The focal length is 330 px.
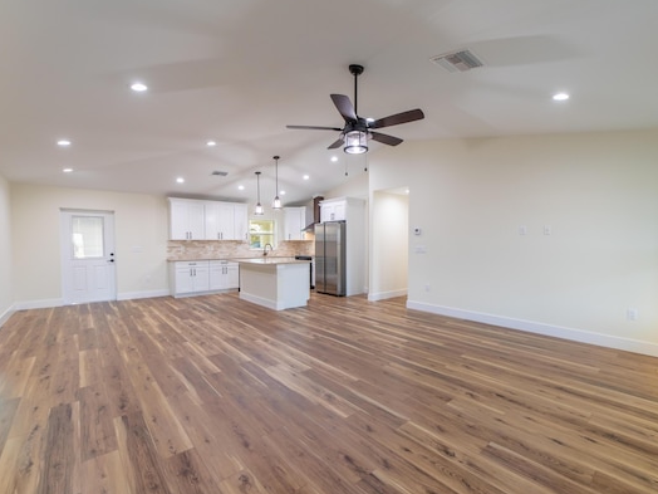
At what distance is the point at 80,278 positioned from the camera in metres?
7.40

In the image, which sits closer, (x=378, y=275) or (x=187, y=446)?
(x=187, y=446)

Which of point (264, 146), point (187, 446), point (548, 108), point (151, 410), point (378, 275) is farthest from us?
point (378, 275)

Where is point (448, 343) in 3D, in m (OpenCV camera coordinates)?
(1.54, 1.23, 4.06)

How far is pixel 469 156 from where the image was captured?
519 centimetres

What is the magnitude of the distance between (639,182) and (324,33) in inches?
155

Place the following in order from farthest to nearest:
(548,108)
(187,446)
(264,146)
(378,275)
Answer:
1. (378,275)
2. (264,146)
3. (548,108)
4. (187,446)

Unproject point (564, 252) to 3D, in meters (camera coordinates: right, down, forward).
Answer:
(3.16, 0.07, 4.19)

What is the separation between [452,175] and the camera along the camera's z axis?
541 cm

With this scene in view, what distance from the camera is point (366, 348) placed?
396 cm

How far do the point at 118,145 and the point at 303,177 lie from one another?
3.84 meters

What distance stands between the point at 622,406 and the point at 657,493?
106 centimetres

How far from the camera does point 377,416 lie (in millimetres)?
2445

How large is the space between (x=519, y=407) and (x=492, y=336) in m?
1.96

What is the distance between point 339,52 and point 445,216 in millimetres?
3571

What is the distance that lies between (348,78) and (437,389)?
302 cm

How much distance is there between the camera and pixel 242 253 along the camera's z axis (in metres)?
9.38

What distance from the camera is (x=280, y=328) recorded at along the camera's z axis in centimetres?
496

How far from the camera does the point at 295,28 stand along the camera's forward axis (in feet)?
7.71

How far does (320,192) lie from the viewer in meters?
9.16

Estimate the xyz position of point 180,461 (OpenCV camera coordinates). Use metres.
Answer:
(-0.88, 1.29, 2.01)

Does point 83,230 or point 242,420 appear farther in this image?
point 83,230

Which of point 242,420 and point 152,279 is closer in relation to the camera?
point 242,420
